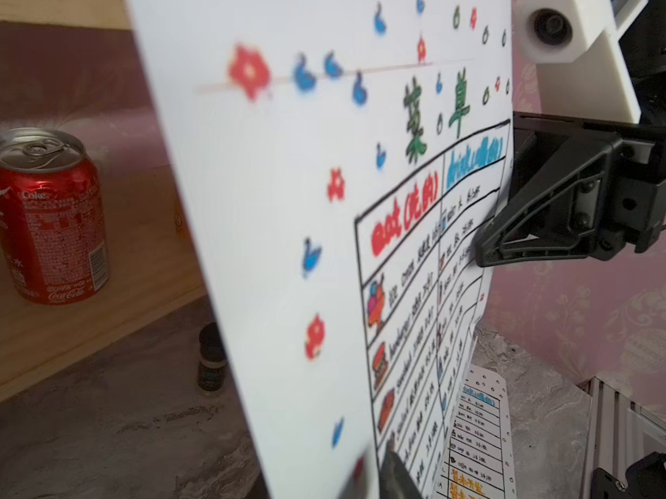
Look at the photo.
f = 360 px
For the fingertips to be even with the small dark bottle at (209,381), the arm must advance 30 centimeters.
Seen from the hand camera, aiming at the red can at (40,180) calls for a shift up.
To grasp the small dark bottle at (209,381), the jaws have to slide left.
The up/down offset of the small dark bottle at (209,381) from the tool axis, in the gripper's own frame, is 25 centimeters down.
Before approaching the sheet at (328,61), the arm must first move 0 centimeters left and 9 centimeters up.
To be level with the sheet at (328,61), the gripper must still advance 1 centimeter.
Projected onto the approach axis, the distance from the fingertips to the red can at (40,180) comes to 16 centimeters.
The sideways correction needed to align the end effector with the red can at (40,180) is 18 centimeters left.
